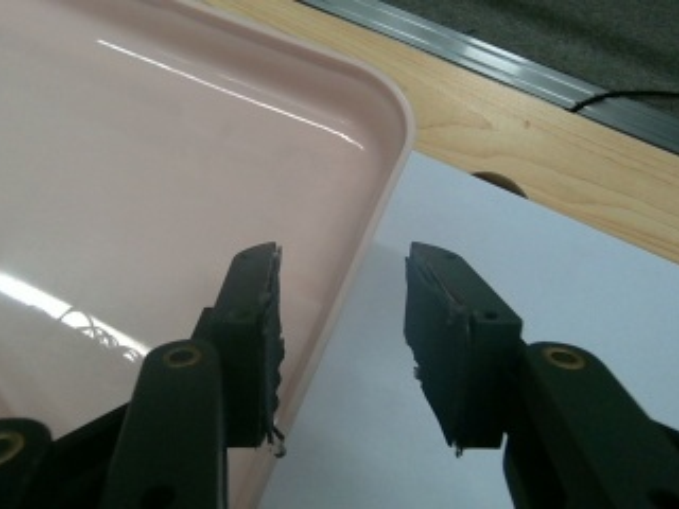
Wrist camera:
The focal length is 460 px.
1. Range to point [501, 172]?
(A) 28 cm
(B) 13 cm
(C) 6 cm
A
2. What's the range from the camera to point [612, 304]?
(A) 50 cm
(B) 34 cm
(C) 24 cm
C
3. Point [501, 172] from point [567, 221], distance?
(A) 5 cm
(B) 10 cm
A
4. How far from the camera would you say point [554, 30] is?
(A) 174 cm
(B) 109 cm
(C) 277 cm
B
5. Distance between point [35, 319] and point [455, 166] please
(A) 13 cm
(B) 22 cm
B
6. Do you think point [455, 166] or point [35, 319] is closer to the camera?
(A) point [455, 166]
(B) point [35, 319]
B
